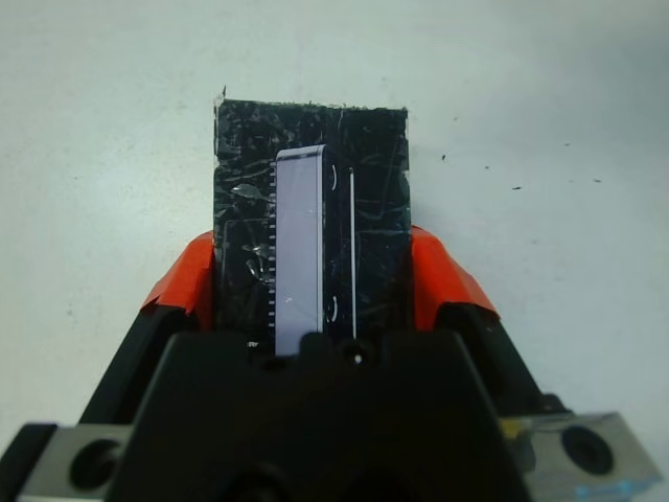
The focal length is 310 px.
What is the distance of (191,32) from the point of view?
0.165m

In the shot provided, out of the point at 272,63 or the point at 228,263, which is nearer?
the point at 228,263

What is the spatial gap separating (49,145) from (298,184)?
13.8 cm

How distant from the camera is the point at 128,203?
5.78 inches

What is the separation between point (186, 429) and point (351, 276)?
0.214 feet

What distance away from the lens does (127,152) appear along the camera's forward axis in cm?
15.2

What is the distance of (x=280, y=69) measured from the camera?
0.536 ft

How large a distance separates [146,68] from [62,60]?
4.6cm

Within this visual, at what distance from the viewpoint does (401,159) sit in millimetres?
106

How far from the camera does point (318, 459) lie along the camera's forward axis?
43mm

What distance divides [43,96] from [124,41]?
0.050 m

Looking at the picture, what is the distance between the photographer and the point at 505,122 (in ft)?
0.511

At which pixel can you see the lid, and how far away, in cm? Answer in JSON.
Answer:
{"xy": [310, 209], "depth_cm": 10.1}

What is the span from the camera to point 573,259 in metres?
0.143

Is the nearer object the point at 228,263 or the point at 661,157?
the point at 228,263

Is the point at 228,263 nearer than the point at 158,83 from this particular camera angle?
Yes

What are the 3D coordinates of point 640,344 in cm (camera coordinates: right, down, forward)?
(14.5, 3.7, 13.6)

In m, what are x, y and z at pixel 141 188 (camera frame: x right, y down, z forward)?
(-0.082, -0.035, 0.148)
